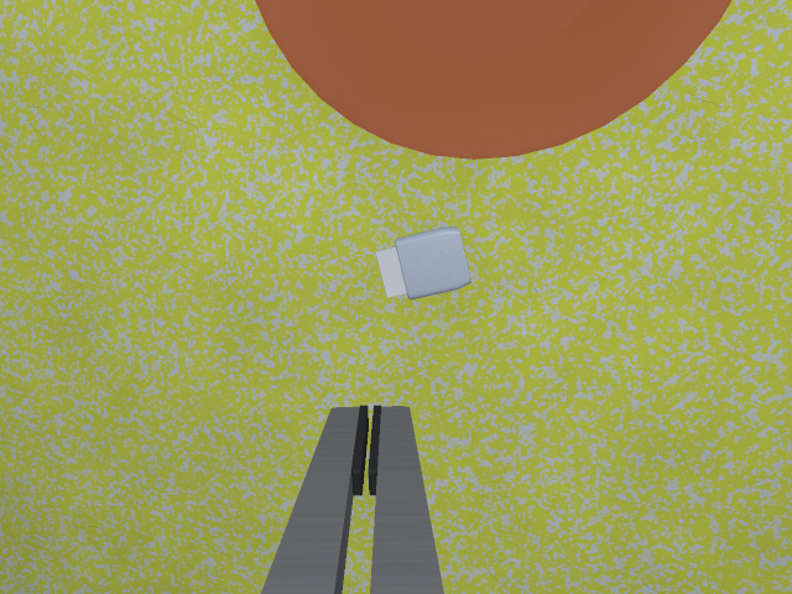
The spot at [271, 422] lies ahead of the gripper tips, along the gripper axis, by five inches.
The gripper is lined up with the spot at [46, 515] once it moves seven inches left and six inches down.
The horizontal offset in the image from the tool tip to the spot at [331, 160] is one inch left.
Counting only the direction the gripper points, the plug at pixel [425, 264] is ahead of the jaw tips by four inches.
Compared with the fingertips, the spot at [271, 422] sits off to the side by two inches left.
